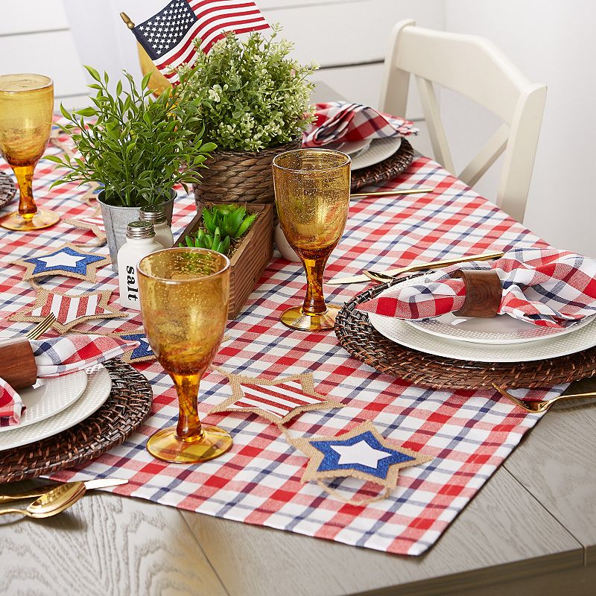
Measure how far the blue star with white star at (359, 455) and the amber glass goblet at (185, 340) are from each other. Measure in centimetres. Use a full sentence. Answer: A straight line from the blue star with white star at (359, 455) to the amber glass goblet at (185, 340) would be 16.3 centimetres long.
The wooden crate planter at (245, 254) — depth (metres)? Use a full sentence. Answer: From the viewpoint of this photo, the wooden crate planter at (245, 254) is 1.247 metres away.
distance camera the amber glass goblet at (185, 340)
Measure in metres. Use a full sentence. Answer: Seen from the camera, the amber glass goblet at (185, 340) lies at a depth of 0.995 metres.
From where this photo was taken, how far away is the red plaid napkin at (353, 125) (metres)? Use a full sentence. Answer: Along the camera's viewing axis, the red plaid napkin at (353, 125) is 1.570 metres out.
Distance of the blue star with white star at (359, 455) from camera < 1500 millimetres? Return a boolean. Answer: true
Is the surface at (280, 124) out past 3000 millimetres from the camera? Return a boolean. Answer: false
